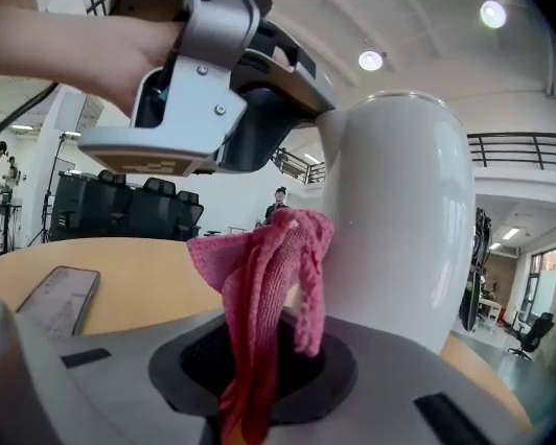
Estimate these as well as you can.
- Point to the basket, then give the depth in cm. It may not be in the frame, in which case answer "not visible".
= not visible
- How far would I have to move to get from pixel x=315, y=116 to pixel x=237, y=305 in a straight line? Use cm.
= 15.5
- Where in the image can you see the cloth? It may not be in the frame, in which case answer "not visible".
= x=275, y=267
